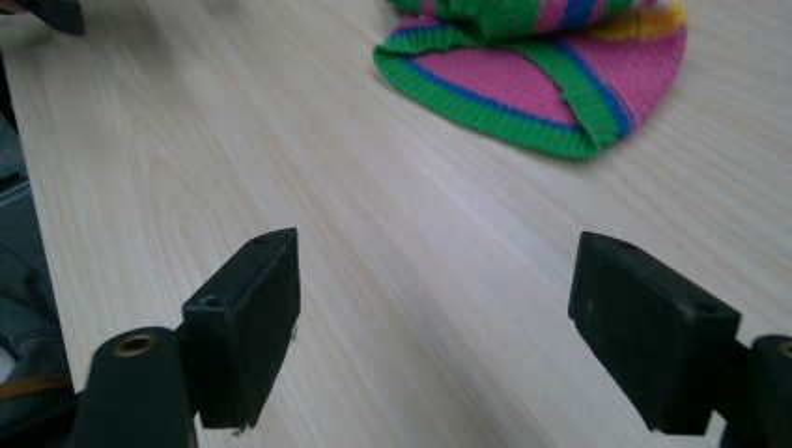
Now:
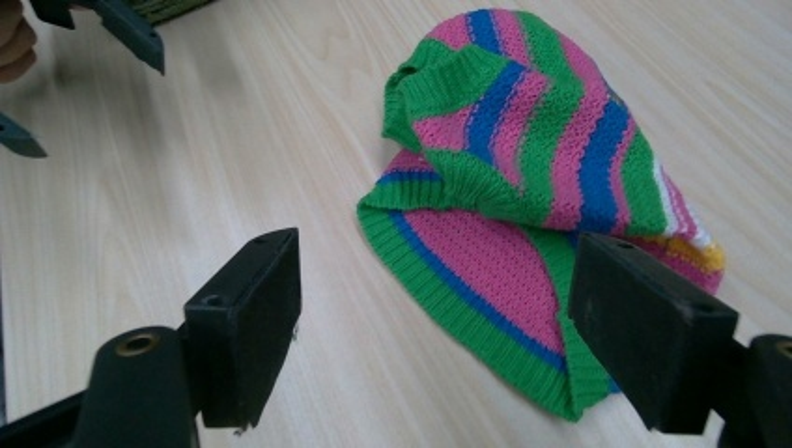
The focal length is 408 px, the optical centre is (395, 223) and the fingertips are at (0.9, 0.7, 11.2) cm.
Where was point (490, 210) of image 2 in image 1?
[490, 24]
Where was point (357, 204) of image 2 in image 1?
[372, 55]
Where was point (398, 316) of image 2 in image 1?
[422, 126]
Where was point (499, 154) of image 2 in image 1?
out of view
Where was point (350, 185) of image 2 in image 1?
[360, 51]
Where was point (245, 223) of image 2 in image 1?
[269, 90]
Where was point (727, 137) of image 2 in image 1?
out of view
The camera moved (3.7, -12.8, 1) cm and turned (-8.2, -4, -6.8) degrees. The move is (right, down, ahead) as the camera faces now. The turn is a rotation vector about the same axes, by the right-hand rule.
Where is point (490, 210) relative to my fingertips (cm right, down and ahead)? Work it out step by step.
In image 1: (490, 24)
Lens distortion: small
Corrected for the turn = (490, 24) rotated by (8.2, 4, 6.8) degrees = (559, -43)
Parallax in y = -43 - 210 = -253 px
Pixels from centre = -43 - 223 = -266 px
Depth = (focal length * move down - pixels from centre * move ahead) / parallax = (408 * (-12.8) - (-266) * 1) / (-253) = (-5222.4 - (-266)) / (-253) = -4956.4 / (-253) = 19.6 cm
Right of the camera = (x - centre x) * depth / focal length = (490 - 395) * 19.6 / 408 = 4.6 cm
Down from the camera = (y - centre y) * depth / focal length = (210 - 223) * 19.6 / 408 = -0.6 cm
Offset = (right, down, depth) - fingertips = (4.6, -0.6, 19.6) - (0.9, 0.7, 11.2) = (3.7, -1.3, 8.4) cm
Between the fingers? no
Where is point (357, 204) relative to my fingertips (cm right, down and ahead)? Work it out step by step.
In image 1: (372, 55)
Lens distortion: small
Corrected for the turn = (372, 55) rotated by (8.2, 4, 6.8) degrees = (425, -18)
Parallax in y = -18 - 204 = -222 px
Pixels from centre = -18 - 223 = -241 px
Depth = (focal length * move down - pixels from centre * move ahead) / parallax = (408 * (-12.8) - (-241) * 1) / (-222) = (-5222.4 - (-241)) / (-222) = -4981.4 / (-222) = 22.4 cm
Right of the camera = (x - centre x) * depth / focal length = (357 - 395) * 22.4 / 408 = -2.1 cm
Down from the camera = (y - centre y) * depth / focal length = (204 - 223) * 22.4 / 408 = -1.0 cm
Offset = (right, down, depth) - fingertips = (-2.1, -1.0, 22.4) - (0.9, 0.7, 11.2) = (-3.0, -1.7, 11.2) cm
Between the fingers? no
